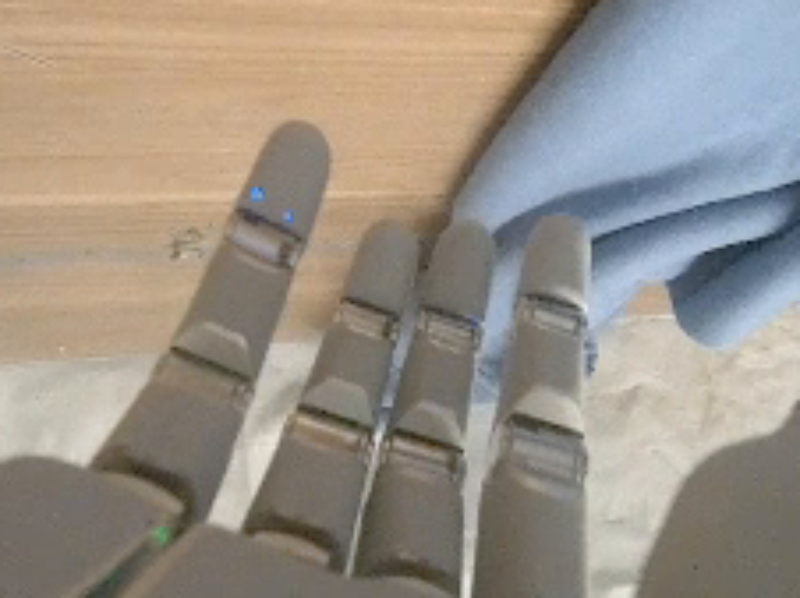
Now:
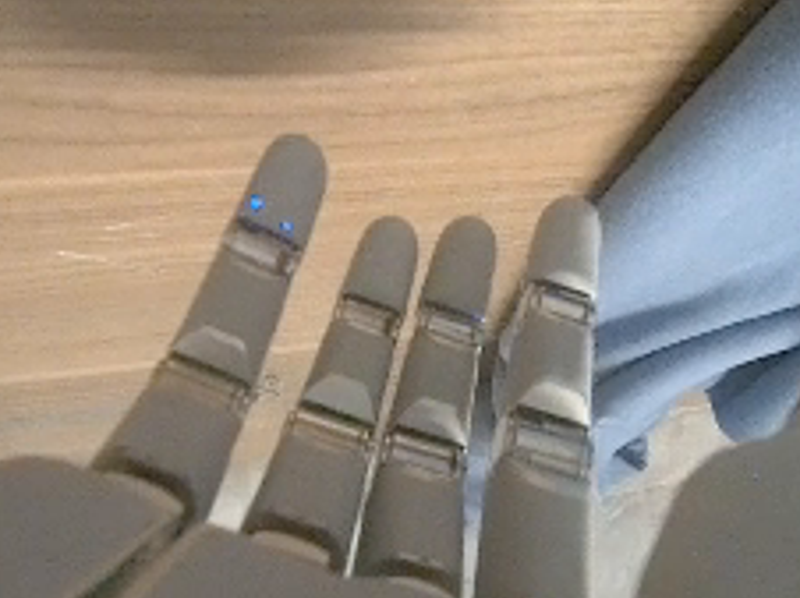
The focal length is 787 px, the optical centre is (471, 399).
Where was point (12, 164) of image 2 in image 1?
out of view
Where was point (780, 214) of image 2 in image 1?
[778, 63]
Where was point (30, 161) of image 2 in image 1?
out of view
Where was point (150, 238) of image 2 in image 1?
[33, 11]
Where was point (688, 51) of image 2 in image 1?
out of view
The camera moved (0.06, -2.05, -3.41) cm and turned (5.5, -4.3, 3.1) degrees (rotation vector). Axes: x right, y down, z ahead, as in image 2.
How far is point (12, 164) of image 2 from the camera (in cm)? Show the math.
Match in image 1: out of view, so can't triangulate
Estimated depth ≈ 21.6 cm
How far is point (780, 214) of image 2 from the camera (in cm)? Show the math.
Match in image 1: (778, 63)
Lens distortion: small, but non-square pixels can throw off triangulation
Estimated depth ≈ 30.7 cm
